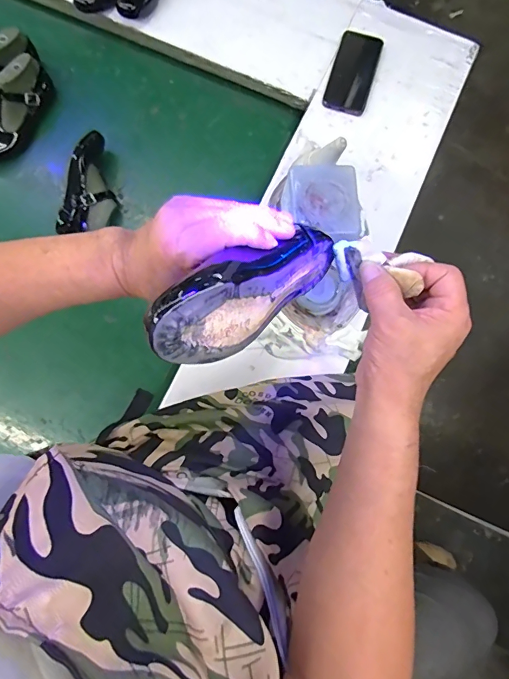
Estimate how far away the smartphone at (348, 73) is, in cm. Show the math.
Edge pixels: (364, 34), (341, 112)
Actual span across the line of sight ≈ 15.1 cm
Span in pixels = √((364 - 341)² + (112 - 34)²) = 81 px
Focal length ≈ 430 px
Depth = focal length × actual span / span in pixels = 430 × 15.1 / 81 = 80.2 cm
